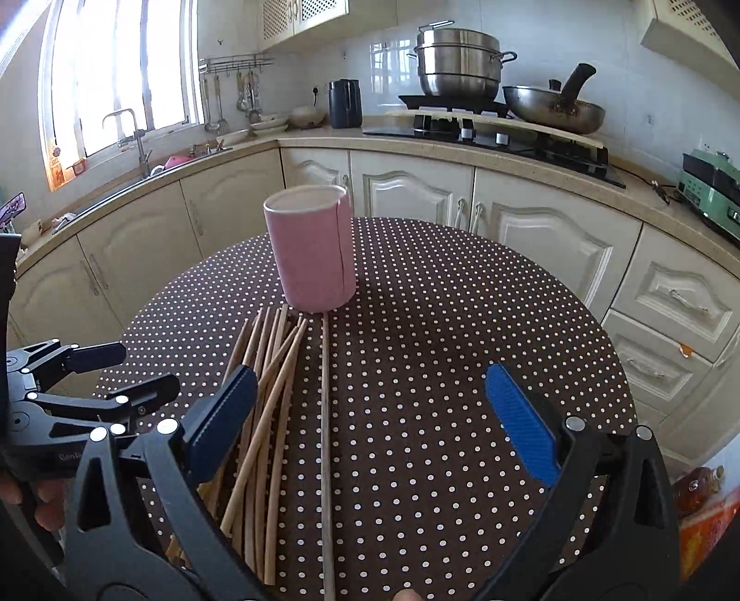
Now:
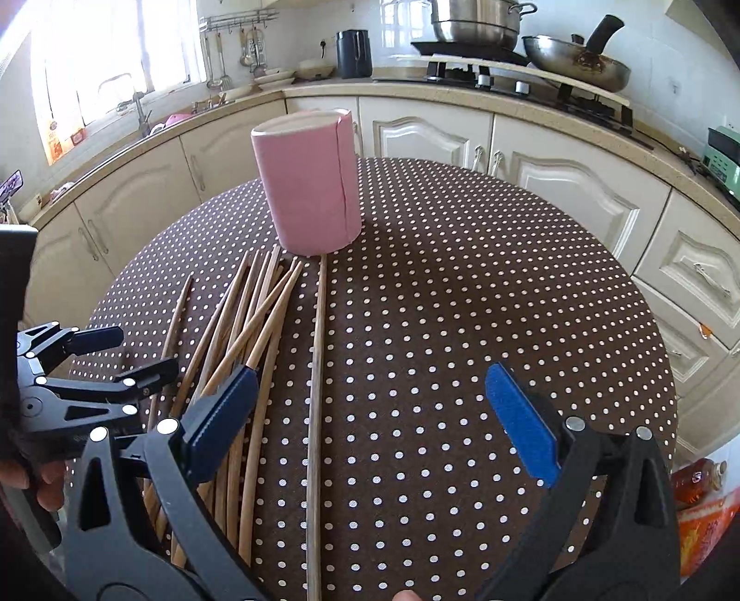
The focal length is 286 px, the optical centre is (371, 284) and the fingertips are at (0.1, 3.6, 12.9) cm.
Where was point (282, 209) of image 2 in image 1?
[290, 273]
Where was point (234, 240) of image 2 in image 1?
[244, 295]
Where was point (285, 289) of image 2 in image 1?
[294, 341]
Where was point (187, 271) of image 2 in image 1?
[202, 321]
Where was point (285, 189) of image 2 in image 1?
[293, 257]
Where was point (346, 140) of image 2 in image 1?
[344, 217]
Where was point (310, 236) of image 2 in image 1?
[313, 296]
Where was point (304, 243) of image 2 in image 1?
[308, 302]
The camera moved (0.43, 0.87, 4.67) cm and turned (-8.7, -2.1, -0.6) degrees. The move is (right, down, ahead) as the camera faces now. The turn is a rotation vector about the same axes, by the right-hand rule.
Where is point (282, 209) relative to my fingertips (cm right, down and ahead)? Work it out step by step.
Same point in image 1: (290, 273)
Lens distortion: too large to triangulate
Depth ≈ 21.7 cm
Right of the camera ≈ -7.2 cm
Down from the camera ≈ -6.1 cm
Offset = (right, down, depth) − fingertips = (-7.2, -6.1, 21.7) − (0.1, 3.6, 12.9) = (-7.3, -9.7, 8.8) cm
Is that point where the fingertips would close? no
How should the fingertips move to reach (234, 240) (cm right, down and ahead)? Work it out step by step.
Same point in image 1: (244, 295)
Lens distortion: too large to triangulate
Depth ≈ 26.7 cm
Right of the camera ≈ -14.1 cm
Down from the camera ≈ -4.6 cm
Offset = (right, down, depth) − fingertips = (-14.1, -4.6, 26.7) − (0.1, 3.6, 12.9) = (-14.2, -8.2, 13.8) cm
Is that point where the fingertips would close? no
